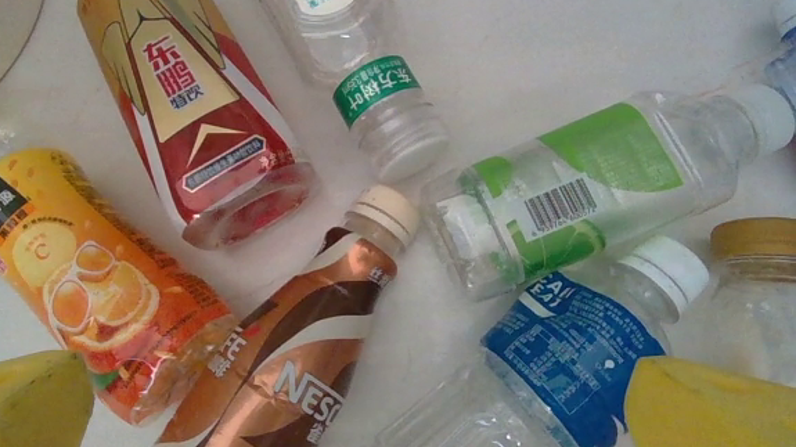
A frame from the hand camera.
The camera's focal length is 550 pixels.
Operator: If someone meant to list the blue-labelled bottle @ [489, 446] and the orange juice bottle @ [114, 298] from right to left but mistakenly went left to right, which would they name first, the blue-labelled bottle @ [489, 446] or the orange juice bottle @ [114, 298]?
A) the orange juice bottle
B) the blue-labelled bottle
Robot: A
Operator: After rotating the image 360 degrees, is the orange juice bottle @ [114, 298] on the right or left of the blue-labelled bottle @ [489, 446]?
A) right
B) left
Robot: B
